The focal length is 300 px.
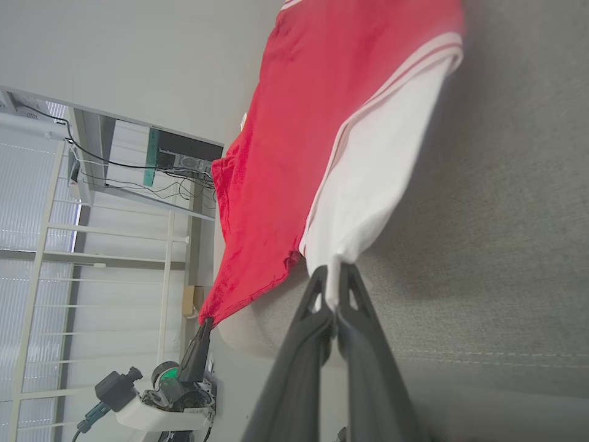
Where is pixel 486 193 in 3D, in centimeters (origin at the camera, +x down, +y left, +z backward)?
(-1.3, -9.0, -13.2)

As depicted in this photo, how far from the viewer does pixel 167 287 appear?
2435 millimetres

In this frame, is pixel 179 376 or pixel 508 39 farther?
pixel 179 376

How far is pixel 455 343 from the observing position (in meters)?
0.14

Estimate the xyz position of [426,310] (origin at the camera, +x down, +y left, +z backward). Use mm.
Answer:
(50, -73, -161)

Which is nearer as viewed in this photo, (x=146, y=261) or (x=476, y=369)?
(x=476, y=369)

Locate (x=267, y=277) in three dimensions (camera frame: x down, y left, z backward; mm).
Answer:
(56, 26, -309)

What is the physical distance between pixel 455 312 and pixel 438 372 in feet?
0.11

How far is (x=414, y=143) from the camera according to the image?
0.13m

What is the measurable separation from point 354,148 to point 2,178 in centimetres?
254.3

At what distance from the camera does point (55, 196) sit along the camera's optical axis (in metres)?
2.08

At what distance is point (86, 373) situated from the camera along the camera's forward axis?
2.16m

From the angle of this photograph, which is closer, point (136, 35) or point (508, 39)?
point (508, 39)

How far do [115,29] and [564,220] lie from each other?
3.155 feet

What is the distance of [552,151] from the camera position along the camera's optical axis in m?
0.11

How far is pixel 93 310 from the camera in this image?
7.255 ft

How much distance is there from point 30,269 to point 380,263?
2.50 metres

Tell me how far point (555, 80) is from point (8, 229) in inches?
102.60

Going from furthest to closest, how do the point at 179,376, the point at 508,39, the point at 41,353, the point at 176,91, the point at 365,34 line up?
the point at 41,353 → the point at 176,91 → the point at 179,376 → the point at 365,34 → the point at 508,39

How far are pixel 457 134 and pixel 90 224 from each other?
253.3cm

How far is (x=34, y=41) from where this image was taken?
773mm

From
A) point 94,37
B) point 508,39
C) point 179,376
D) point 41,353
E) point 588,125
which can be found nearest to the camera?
point 588,125

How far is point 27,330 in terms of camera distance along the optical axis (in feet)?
6.54
